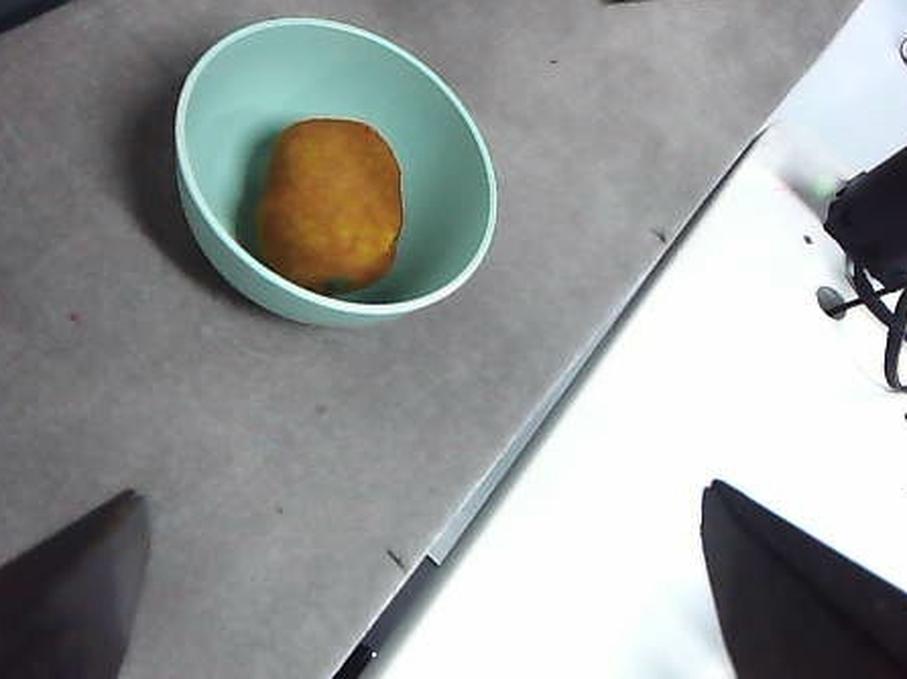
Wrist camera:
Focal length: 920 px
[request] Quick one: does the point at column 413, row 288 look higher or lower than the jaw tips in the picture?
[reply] higher
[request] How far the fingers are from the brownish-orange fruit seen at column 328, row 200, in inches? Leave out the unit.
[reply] 8.7
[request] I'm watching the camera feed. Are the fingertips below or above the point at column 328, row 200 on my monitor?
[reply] below
